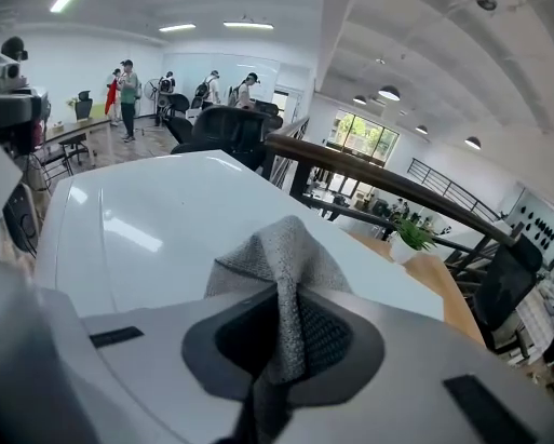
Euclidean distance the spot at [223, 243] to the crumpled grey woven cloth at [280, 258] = 0.088 meters.
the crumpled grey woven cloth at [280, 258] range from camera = 0.085 meters.
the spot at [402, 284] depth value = 0.154 meters.
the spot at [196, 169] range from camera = 0.250 meters.
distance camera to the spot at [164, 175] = 0.216 meters.
